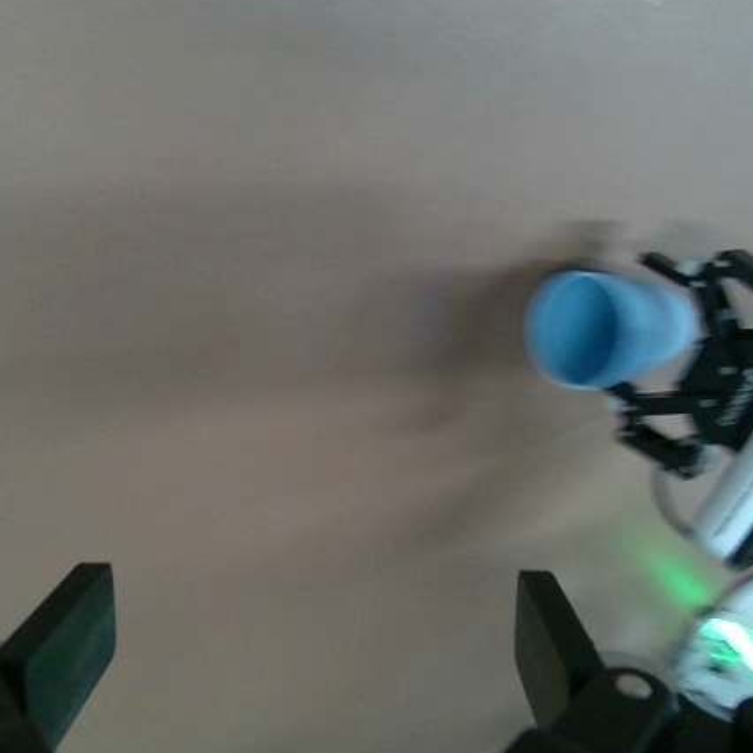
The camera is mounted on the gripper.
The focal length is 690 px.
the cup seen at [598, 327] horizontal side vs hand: right
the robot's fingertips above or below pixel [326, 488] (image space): below
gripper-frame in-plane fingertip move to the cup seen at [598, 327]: right 16.8 cm / up 5.0 cm
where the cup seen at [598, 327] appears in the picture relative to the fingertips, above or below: above
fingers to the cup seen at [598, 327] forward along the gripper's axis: 29.5 cm
